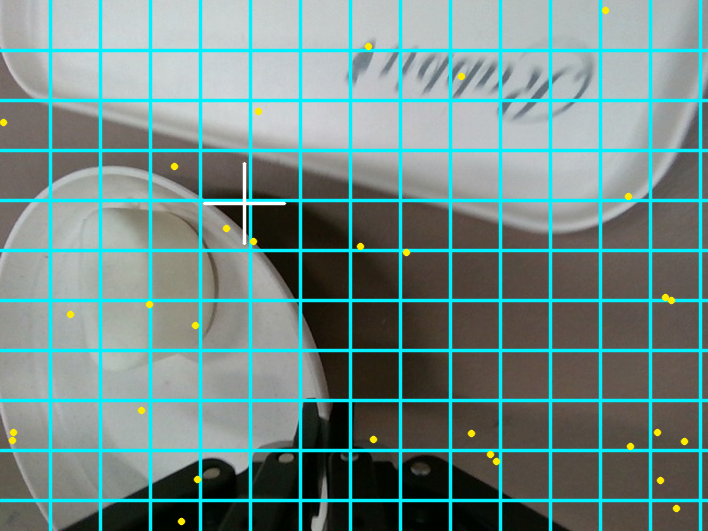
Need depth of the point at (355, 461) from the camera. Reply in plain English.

The distance from the camera to the point at (355, 461) comes out to 11.4 centimeters.

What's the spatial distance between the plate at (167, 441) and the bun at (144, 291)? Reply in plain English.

A straight line from the plate at (167, 441) to the bun at (144, 291) would be 9.6 centimeters long.

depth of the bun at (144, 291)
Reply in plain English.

From where the picture was taken, the bun at (144, 291) is about 15.3 centimeters away.

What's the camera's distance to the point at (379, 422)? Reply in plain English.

From the viewpoint of this photo, the point at (379, 422) is 19.5 centimeters away.

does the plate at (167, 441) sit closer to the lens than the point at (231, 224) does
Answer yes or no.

No.

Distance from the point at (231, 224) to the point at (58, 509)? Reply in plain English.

The point at (231, 224) lies at a distance from the point at (58, 509) of about 18.4 centimeters.

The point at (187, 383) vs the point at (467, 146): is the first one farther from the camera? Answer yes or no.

Yes.

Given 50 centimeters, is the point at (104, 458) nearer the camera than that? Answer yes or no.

Yes.

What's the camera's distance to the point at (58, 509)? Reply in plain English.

Seen from the camera, the point at (58, 509) lies at a depth of 21.3 centimeters.

